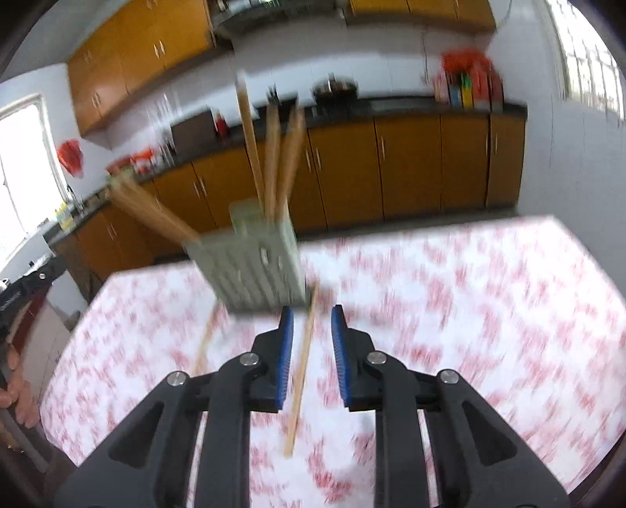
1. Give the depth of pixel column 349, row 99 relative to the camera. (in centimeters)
Roughly 130.5 cm.
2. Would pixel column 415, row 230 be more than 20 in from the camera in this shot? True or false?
True.
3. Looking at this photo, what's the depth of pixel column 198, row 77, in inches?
Depth: 55.7 in.
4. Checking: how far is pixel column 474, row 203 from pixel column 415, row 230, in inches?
That's roughly 20.7 in.
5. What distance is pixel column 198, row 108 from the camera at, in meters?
Approximately 1.578 m.
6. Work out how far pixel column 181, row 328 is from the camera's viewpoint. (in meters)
0.346 m or so.
